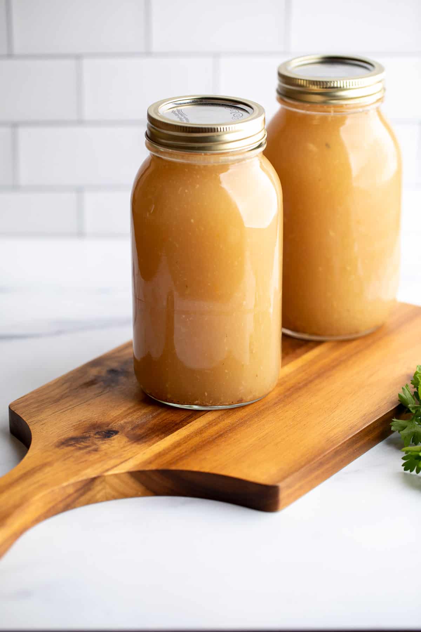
Input: Tell me the distance from the camera to point 259,183.
Output: Depth: 92.2 cm.
Input: Please tell me whether point 343,0 or point 240,279 is farther from the camera.
Output: The more distant is point 343,0.
Input: The glass mason jar at 207,255 — depth?
Output: It's roughly 91.4 cm from the lens.
Input: Depth estimate for the gold metal lid at 206,124, please.
Output: Roughly 89.2 cm.
Input: Report the point-to-point distance between the gold metal lid at 206,124 and the glass mason jar at 207,255.
Output: I get 9.6 cm.
